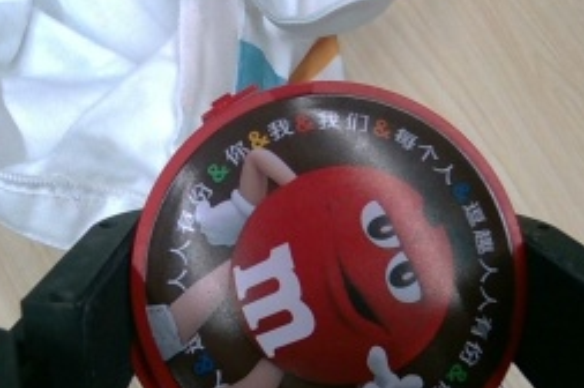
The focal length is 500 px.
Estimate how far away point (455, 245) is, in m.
0.082
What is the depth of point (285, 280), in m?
0.080
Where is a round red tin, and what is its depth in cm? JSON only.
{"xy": [322, 280], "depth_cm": 8.0}
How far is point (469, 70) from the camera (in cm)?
32.2
